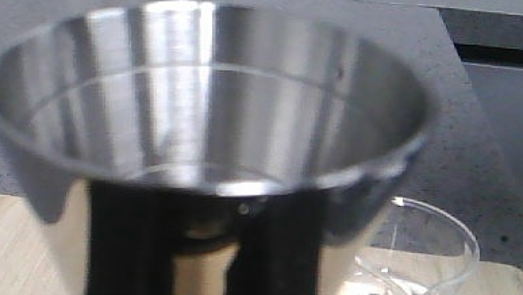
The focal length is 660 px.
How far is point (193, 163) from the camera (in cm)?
10.7
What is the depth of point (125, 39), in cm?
10.0
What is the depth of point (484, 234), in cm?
37.4
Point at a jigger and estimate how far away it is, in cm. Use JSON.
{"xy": [207, 152], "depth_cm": 10.7}
